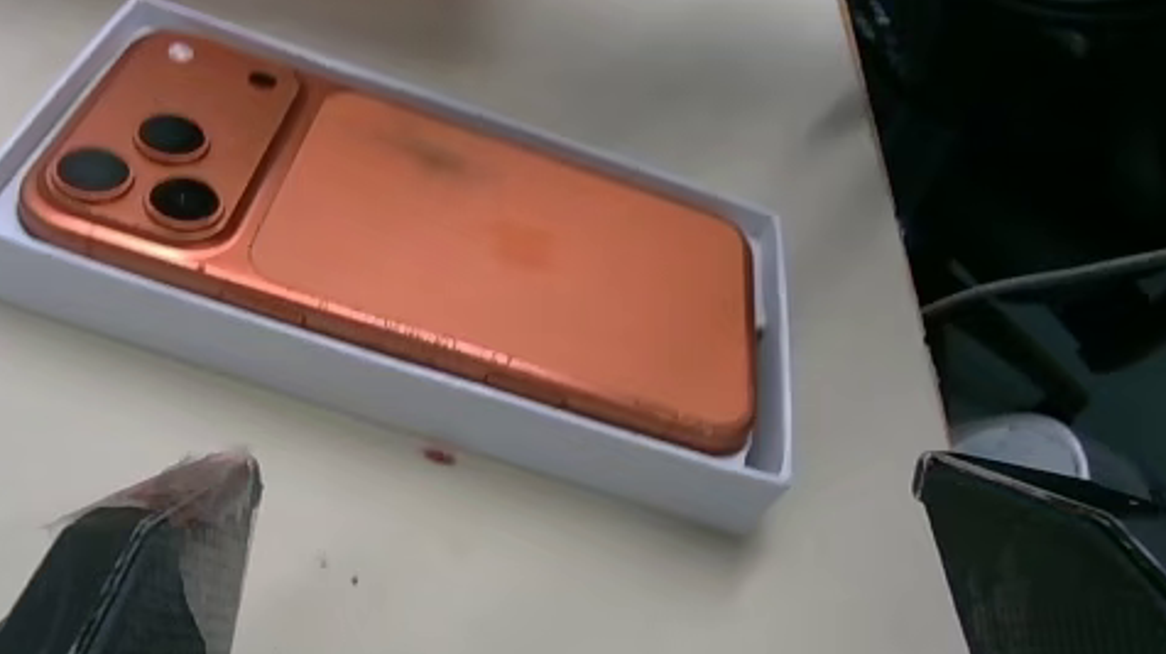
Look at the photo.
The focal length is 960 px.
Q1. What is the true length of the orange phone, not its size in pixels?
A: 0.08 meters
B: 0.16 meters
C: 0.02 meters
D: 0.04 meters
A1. B

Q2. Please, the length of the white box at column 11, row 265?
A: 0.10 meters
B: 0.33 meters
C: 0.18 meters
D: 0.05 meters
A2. C

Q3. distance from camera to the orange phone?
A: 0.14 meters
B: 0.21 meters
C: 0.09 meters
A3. B

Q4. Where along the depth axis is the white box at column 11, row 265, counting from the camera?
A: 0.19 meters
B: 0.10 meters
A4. A

